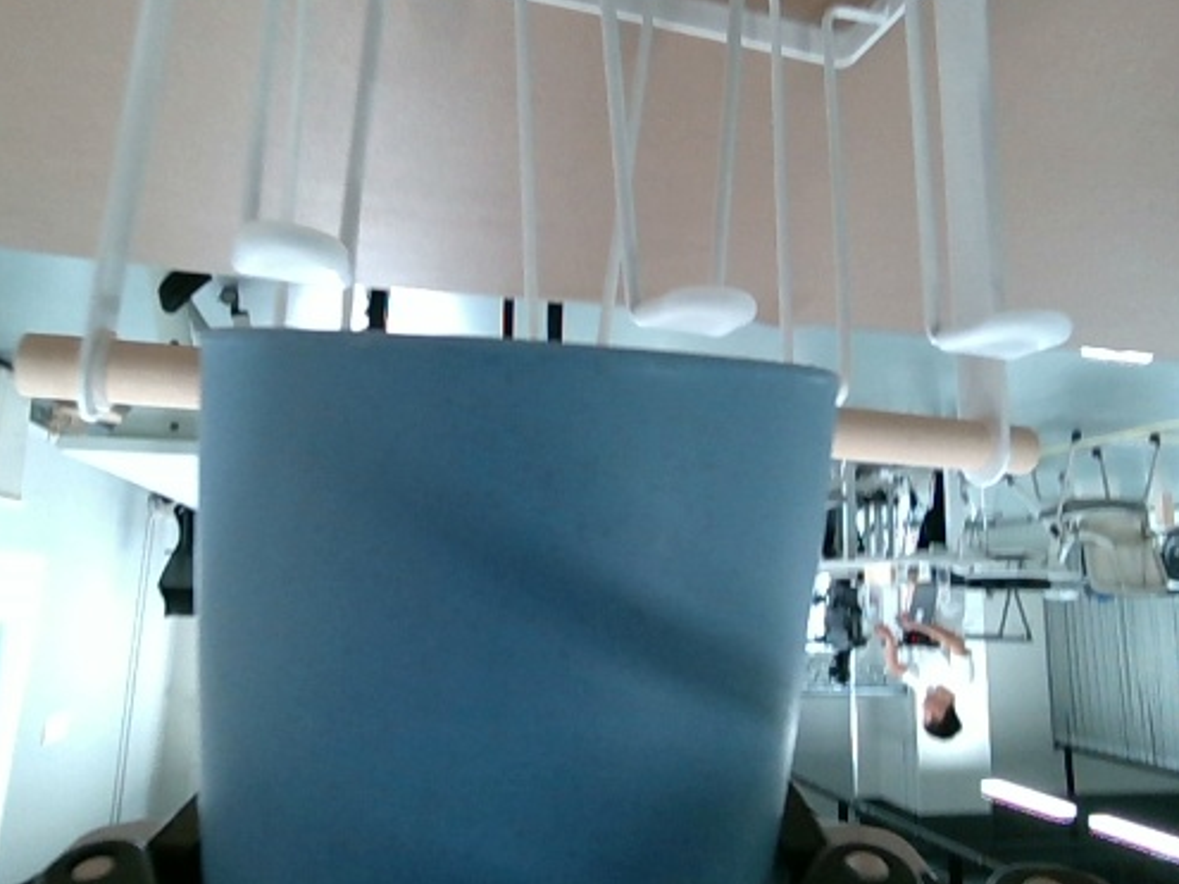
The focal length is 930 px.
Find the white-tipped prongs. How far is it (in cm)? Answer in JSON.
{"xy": [699, 308], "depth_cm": 17.7}
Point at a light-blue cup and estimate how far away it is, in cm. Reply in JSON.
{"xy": [503, 651], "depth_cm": 8.8}
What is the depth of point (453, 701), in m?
0.088
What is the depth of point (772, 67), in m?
0.344
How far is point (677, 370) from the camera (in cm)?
8.8
